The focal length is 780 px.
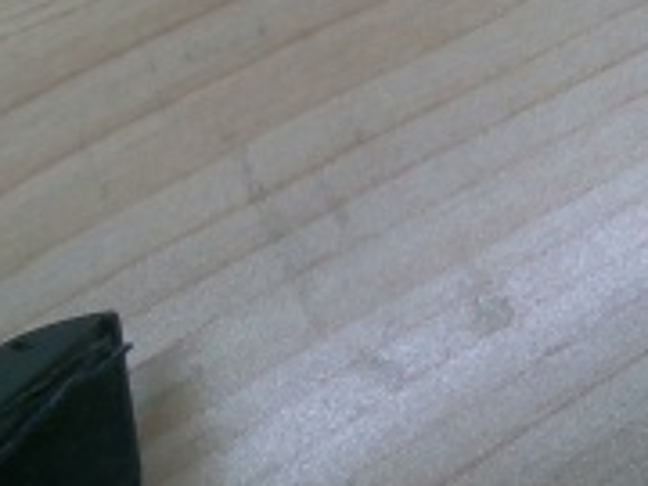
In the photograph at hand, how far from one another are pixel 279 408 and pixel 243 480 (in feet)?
0.034

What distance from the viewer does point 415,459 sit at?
9.9 cm

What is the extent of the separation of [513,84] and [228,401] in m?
0.061

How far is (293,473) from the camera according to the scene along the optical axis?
10.1cm

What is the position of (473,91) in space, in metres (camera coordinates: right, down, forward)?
(0.022, -0.022, 0.116)

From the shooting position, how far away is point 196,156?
11.9cm

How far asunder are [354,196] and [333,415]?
31 millimetres

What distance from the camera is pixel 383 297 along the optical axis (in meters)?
0.107

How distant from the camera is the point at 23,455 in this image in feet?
0.233

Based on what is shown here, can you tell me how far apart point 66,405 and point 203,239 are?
41 mm

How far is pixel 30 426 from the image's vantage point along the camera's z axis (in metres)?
0.072

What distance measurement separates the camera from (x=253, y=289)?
0.111m

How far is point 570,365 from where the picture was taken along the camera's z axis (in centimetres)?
10.0

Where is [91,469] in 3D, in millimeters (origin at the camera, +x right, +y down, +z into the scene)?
(-23, 23, 81)

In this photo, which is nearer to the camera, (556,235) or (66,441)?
(66,441)

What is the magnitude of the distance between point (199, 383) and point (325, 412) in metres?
0.018

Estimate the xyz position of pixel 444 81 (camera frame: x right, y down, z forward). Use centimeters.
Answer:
(1.8, -2.4, 11.7)

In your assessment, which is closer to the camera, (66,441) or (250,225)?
(66,441)

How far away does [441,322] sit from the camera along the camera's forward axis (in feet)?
0.345
